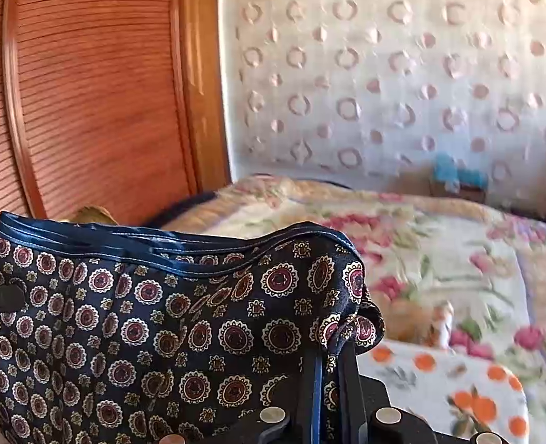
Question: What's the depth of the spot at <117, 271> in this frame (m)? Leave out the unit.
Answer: 0.18

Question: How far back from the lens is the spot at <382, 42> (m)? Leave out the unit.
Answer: 1.56

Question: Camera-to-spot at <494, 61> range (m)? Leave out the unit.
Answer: 1.29

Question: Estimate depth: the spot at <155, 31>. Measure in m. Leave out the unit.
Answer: 1.01

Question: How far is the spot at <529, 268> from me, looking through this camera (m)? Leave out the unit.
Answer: 0.74

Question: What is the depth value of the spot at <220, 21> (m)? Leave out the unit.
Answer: 1.94

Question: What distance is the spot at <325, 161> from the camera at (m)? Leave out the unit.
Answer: 2.04

